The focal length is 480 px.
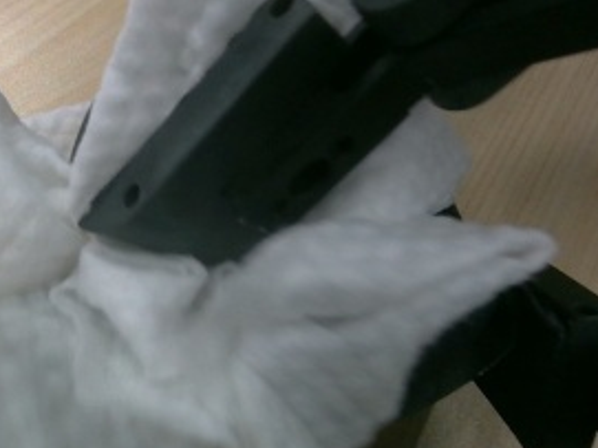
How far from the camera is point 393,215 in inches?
2.49

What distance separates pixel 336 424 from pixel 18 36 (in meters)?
0.15

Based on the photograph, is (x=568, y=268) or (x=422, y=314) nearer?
(x=422, y=314)

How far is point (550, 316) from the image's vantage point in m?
0.07

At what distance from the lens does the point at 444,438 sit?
0.10 meters

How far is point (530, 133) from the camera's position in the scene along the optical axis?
0.14 metres

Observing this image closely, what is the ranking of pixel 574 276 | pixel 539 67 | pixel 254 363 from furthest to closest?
pixel 539 67 → pixel 574 276 → pixel 254 363

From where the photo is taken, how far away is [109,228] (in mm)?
57

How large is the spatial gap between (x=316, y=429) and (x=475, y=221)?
3.18 inches

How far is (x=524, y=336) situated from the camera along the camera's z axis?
0.07 metres

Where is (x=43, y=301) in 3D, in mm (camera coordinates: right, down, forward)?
(-34, 10, 60)

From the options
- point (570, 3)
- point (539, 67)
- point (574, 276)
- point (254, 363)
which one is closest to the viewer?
point (570, 3)

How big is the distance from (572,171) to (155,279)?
0.400 feet

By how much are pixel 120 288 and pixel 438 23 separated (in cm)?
4.6

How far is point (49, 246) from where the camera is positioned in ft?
0.20

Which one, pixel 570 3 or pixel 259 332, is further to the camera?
pixel 259 332

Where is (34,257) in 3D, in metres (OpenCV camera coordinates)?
(-0.035, 0.004, 0.059)

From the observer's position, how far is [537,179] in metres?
0.14

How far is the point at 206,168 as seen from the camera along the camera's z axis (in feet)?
0.17

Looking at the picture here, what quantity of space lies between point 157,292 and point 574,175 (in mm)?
122

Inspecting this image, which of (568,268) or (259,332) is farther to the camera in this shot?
(568,268)

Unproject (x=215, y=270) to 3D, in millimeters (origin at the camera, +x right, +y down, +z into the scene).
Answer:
(-11, 6, 63)
